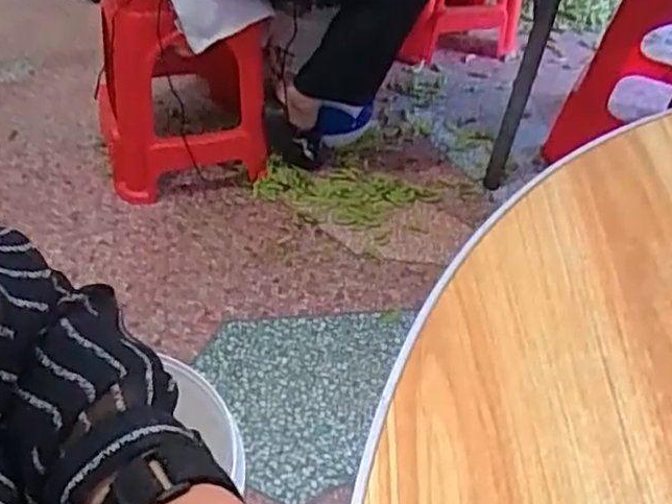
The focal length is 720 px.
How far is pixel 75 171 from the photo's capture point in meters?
1.849

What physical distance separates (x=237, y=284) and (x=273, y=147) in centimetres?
40.6

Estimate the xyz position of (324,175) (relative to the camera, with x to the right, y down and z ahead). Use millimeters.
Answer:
(-34, -193, 1866)

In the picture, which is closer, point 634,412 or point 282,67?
point 634,412

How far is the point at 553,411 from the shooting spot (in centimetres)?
40.1

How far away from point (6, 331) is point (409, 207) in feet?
5.136

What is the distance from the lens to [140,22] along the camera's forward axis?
61.48 inches

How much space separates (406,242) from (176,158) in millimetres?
576

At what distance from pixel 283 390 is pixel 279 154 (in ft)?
2.286

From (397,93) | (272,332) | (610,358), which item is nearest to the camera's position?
(610,358)

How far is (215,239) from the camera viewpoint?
1.656 metres

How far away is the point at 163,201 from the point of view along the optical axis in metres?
1.769

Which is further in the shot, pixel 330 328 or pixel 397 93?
pixel 397 93

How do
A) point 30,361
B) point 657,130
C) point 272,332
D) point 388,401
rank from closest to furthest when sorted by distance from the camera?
point 30,361, point 388,401, point 657,130, point 272,332

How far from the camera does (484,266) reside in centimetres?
48.7

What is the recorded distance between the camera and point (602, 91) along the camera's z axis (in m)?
2.290

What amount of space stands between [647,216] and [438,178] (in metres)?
1.415

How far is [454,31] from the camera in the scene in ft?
8.412

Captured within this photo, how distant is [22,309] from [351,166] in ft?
5.389

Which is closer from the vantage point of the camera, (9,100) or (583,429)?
(583,429)

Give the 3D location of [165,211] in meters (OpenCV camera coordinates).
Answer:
(-0.418, -0.100, 1.740)

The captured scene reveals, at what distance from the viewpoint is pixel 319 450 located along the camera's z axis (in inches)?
49.19

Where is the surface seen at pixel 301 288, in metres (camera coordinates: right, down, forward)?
(-0.078, 0.080, 1.561)
